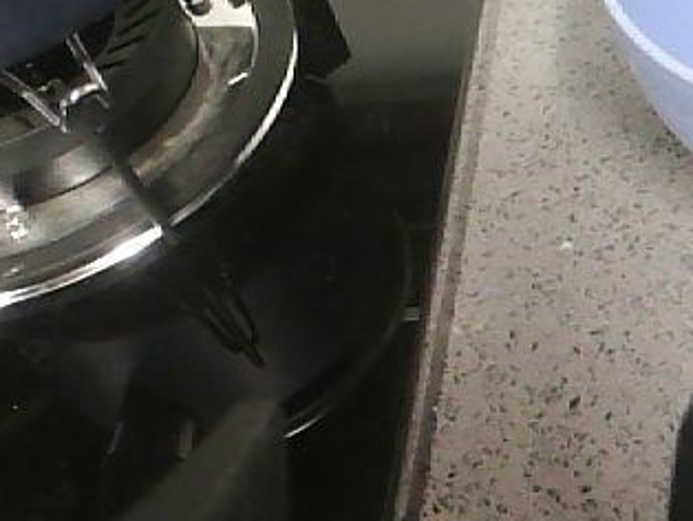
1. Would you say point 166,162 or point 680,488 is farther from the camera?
point 166,162
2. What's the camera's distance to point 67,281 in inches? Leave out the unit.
13.4
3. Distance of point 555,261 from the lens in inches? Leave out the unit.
11.7
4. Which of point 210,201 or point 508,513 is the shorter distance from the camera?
point 508,513
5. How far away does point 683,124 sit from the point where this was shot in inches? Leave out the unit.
9.7
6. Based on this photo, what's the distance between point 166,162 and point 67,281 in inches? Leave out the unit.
1.9
